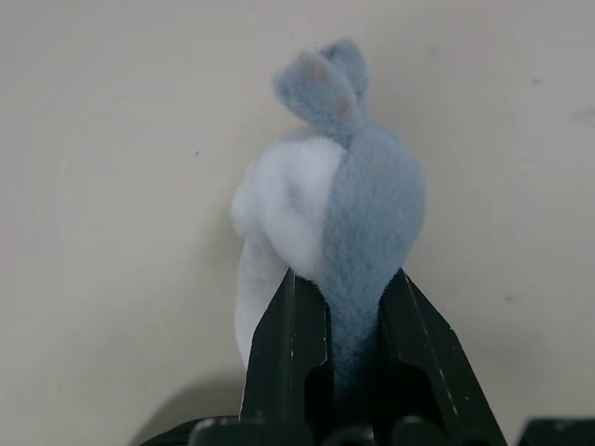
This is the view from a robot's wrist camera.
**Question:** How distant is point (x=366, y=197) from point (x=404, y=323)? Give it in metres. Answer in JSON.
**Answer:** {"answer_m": 0.02}

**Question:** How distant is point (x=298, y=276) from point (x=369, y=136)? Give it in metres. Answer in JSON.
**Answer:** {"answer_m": 0.03}

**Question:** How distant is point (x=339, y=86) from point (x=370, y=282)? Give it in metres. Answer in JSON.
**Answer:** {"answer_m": 0.04}

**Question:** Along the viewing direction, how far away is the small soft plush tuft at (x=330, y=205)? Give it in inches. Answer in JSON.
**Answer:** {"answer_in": 3}

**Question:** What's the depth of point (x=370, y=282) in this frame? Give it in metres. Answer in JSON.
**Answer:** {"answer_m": 0.07}

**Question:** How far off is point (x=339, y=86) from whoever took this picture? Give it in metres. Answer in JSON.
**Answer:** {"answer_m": 0.07}

